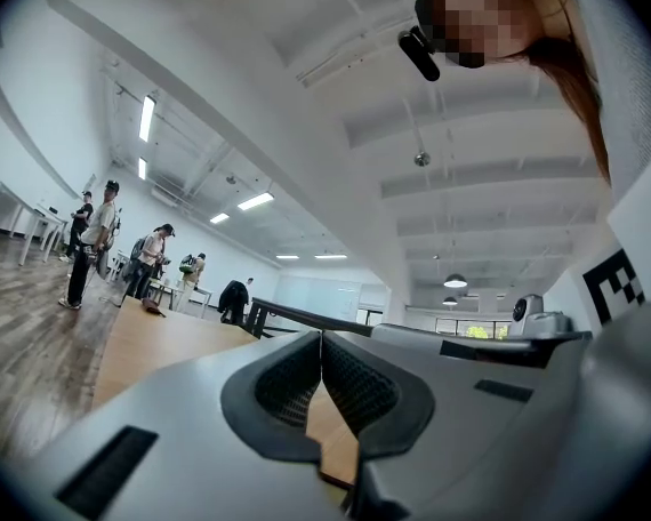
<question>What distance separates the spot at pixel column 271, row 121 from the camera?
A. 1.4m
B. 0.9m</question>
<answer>A</answer>
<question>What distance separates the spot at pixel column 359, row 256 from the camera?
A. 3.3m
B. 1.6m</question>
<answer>A</answer>
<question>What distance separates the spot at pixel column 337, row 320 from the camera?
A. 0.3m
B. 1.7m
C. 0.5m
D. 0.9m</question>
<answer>D</answer>
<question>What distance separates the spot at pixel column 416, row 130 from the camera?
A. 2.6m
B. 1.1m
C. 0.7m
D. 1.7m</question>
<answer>D</answer>
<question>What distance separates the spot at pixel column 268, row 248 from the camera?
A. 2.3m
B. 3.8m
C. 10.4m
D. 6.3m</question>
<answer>D</answer>
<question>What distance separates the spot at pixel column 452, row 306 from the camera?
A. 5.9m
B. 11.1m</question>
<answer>A</answer>
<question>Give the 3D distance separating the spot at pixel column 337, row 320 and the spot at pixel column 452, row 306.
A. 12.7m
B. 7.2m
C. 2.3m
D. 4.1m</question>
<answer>B</answer>
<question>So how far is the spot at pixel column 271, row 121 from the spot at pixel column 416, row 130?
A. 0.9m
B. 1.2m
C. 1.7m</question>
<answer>C</answer>
